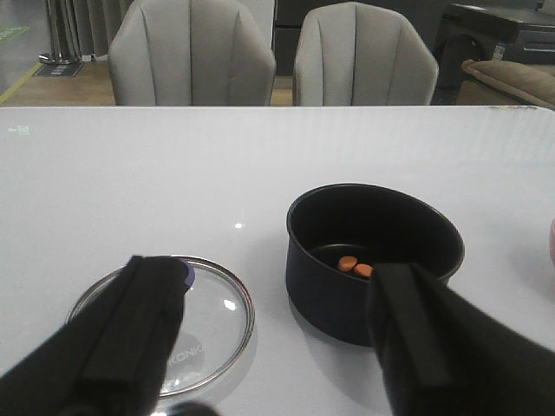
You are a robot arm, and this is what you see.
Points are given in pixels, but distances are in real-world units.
The Euclidean distance from the spot at (x=311, y=92) to the spot at (x=225, y=162) measures 70.2 centimeters.
Out of the spot at (x=311, y=92) and the spot at (x=81, y=353), the one further from the camera is the spot at (x=311, y=92).
From the lens, the spot at (x=453, y=194) is about 66.7 centimeters away.
The distance from the spot at (x=453, y=194) to the spot at (x=509, y=97) is 121.0 centimeters.
In camera coordinates, the spot at (x=197, y=100) has a depth of 136.0 centimeters.
